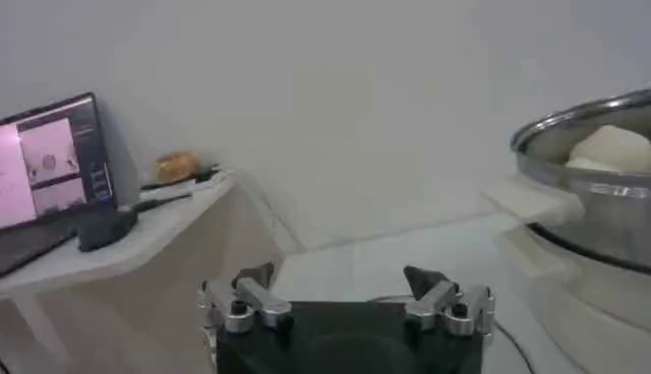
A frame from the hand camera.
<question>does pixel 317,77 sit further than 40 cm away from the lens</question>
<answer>yes</answer>
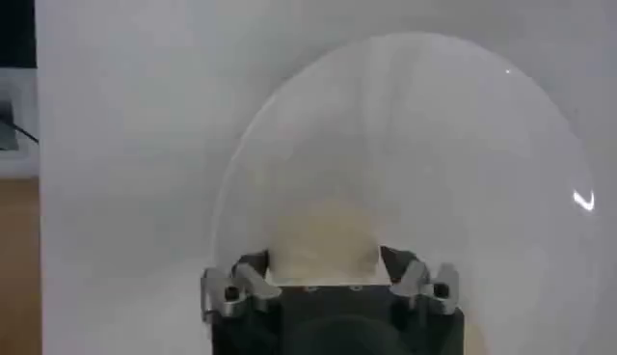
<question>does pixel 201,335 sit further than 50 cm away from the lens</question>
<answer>no</answer>
